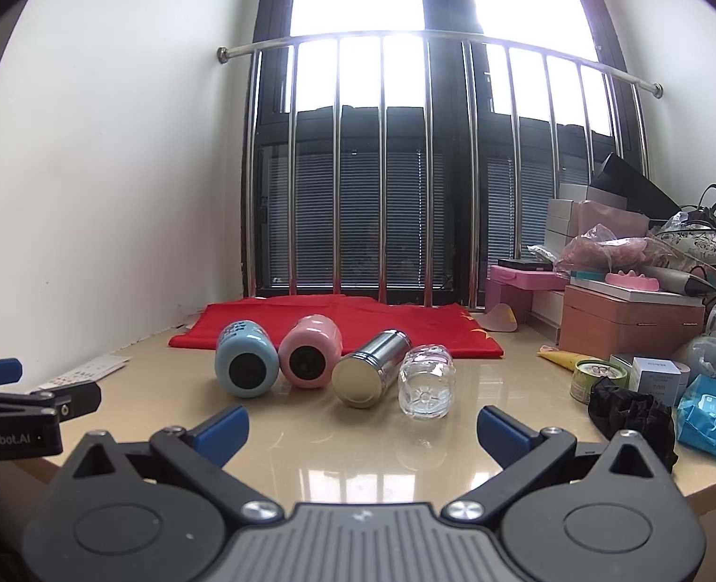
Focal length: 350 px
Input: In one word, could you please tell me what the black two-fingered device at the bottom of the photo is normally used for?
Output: Gripping
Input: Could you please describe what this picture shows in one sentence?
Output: A robot gripper faces a glossy beige surface where a blue, a pink, a silver and a clear container lie in front of a red cloth, with a metal railing and windows behind and a pile of boxes and bags on the right.
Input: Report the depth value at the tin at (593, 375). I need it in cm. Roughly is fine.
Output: 36 cm
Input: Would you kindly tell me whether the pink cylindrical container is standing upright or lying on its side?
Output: The pink container is lying on its side.
